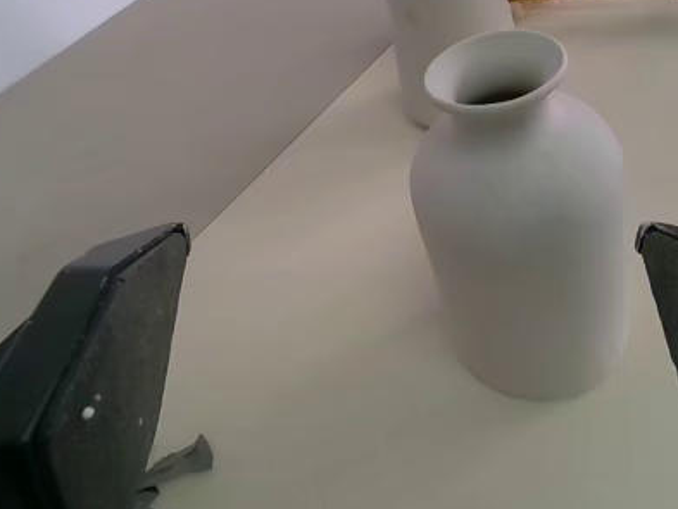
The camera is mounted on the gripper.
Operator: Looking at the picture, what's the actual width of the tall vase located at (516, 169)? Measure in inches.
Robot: approximately 2.8 in
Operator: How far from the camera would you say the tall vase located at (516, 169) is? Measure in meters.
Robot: approximately 0.220 m
